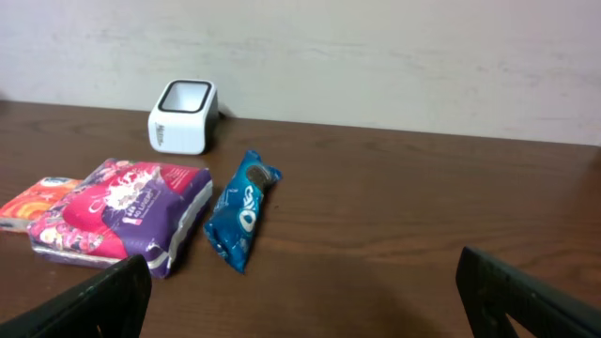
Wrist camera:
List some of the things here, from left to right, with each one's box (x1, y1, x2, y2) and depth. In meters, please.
1. orange packet: [0, 177, 82, 233], 0.308 m
2. pink purple tissue pack: [27, 159, 212, 278], 0.282 m
3. blue snack packet: [204, 150, 282, 273], 0.301 m

